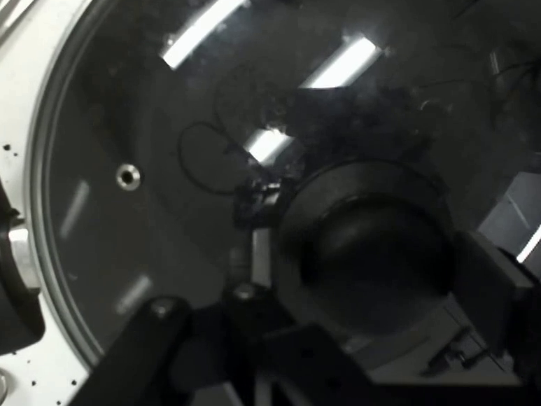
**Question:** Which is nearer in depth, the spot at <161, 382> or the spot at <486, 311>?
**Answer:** spot at <161, 382>

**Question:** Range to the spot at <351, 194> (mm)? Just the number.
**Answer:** 154

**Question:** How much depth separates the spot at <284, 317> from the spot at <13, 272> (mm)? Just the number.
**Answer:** 93

